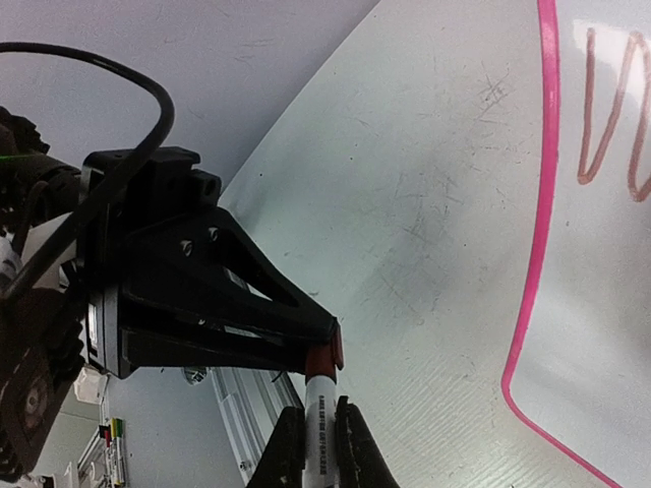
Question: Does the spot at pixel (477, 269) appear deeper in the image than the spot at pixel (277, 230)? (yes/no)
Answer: no

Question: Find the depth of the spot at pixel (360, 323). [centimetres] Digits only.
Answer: 30

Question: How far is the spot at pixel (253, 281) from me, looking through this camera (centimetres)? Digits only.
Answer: 15

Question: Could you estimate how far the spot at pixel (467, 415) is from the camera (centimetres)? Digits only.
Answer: 21

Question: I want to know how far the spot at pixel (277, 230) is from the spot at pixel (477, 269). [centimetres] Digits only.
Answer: 27

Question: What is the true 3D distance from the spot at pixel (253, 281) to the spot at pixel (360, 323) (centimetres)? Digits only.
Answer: 17

